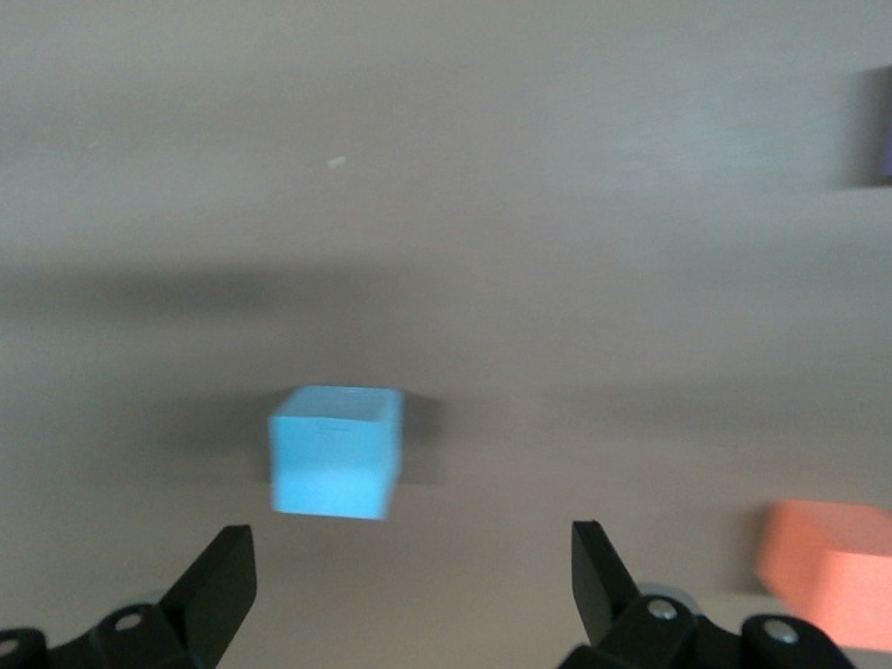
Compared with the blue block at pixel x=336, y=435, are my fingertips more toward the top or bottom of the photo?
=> The fingertips are nearer the bottom of the photo than the blue block at pixel x=336, y=435.
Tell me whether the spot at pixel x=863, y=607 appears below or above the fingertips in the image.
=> The spot at pixel x=863, y=607 appears below the fingertips in the image.
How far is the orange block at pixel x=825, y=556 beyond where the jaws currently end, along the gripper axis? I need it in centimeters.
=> Approximately 12.9 cm.
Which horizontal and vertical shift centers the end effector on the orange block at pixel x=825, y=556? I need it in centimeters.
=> It needs 22.6 cm to the right and 8.1 cm down.
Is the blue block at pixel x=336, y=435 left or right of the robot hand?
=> That's left.
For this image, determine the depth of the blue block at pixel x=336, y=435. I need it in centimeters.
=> Looks like 29.4 cm.
